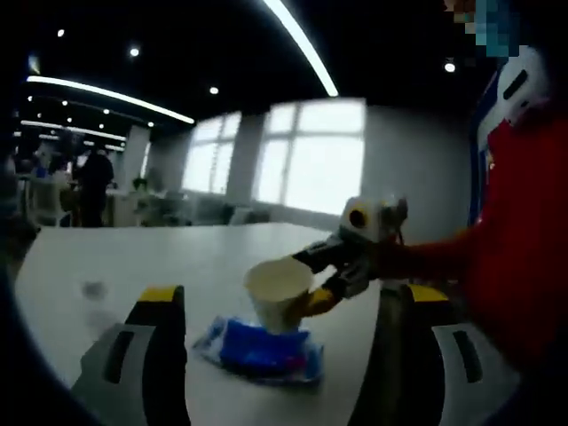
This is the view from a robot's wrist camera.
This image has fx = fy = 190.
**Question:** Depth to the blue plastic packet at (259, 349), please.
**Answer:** roughly 23.1 centimetres

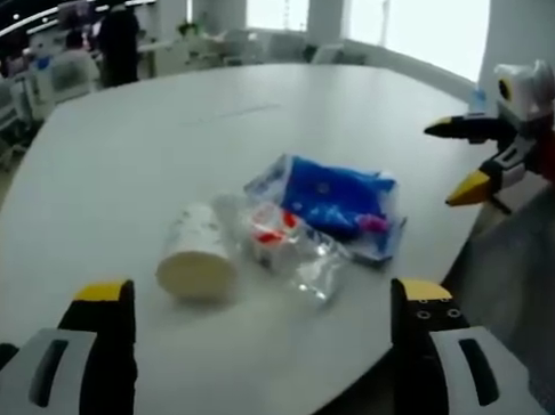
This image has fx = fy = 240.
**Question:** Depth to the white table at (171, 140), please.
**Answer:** roughly 45.1 centimetres

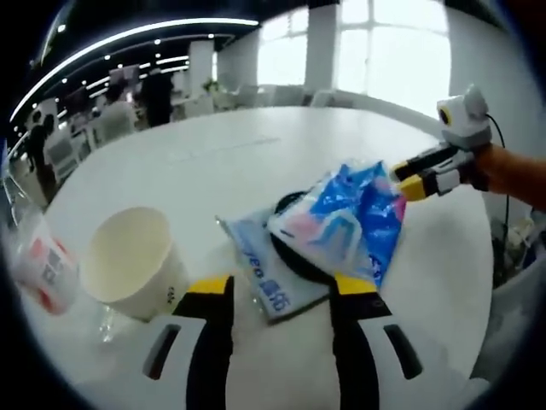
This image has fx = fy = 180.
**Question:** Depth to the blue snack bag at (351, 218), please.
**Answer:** roughly 13.8 centimetres

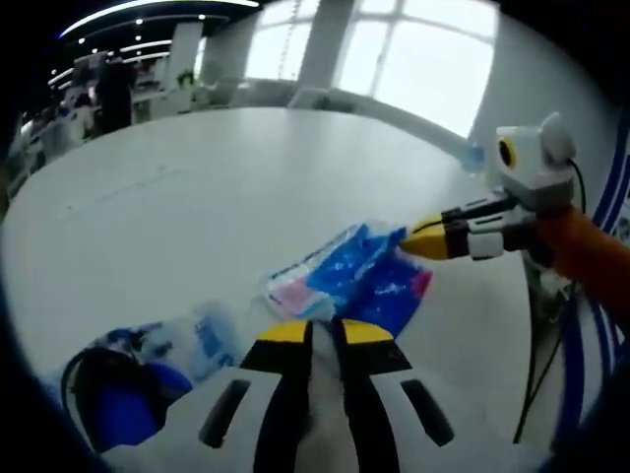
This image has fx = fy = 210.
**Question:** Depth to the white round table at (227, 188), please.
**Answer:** roughly 26.1 centimetres

